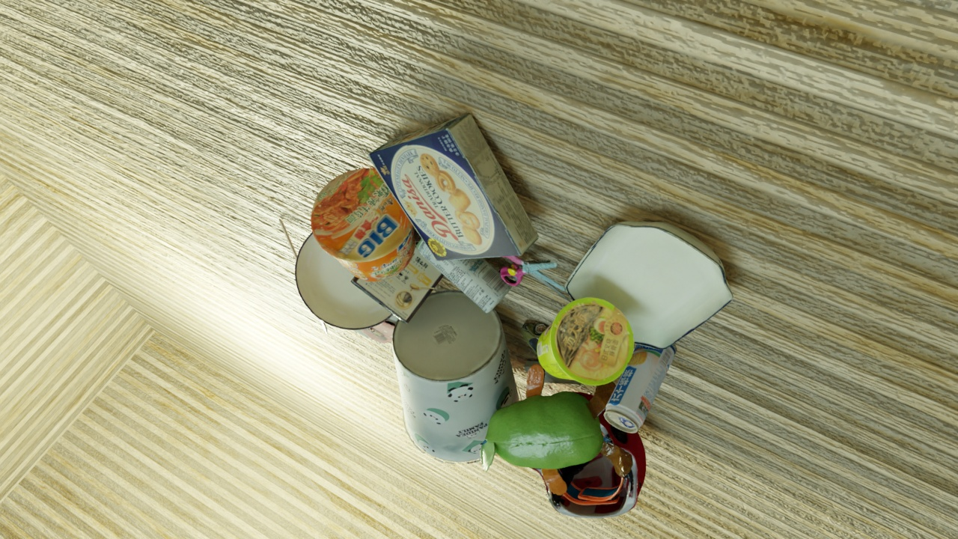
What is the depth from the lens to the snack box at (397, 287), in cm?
111.0
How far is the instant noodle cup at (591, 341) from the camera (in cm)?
92.5
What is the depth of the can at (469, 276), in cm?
101.7
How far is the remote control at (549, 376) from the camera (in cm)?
121.7
